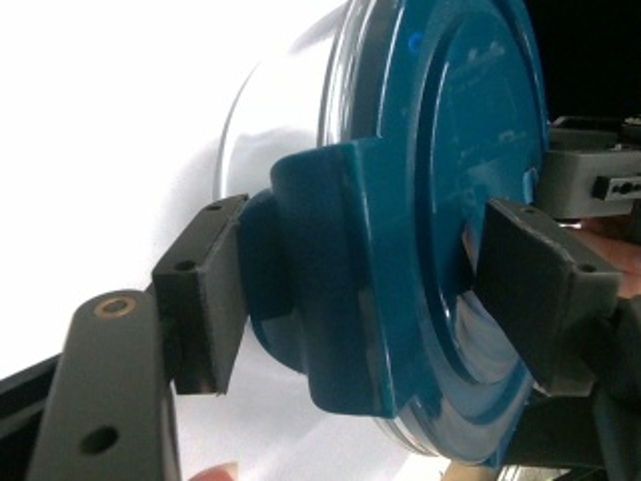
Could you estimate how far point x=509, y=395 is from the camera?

Roughly 0.14 m

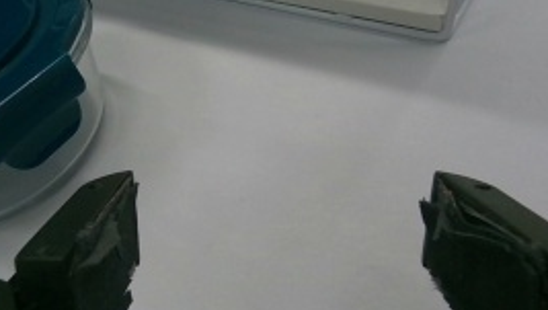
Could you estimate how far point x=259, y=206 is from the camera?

Roughly 0.19 m

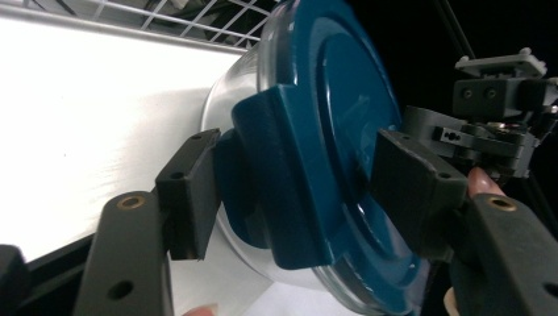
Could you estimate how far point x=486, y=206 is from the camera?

Roughly 0.07 m

